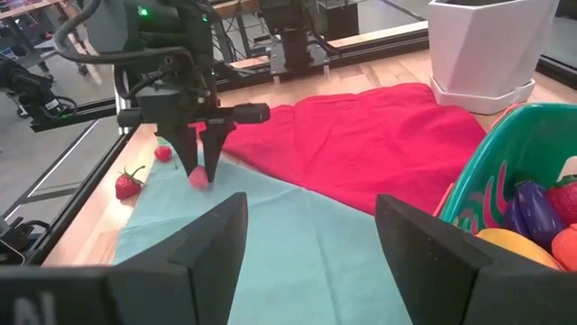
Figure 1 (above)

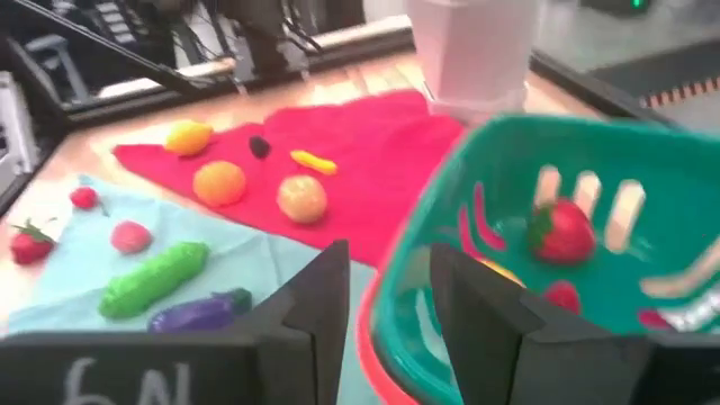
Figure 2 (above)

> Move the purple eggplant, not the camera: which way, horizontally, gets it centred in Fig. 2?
Right
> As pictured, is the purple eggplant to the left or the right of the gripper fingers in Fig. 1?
Right
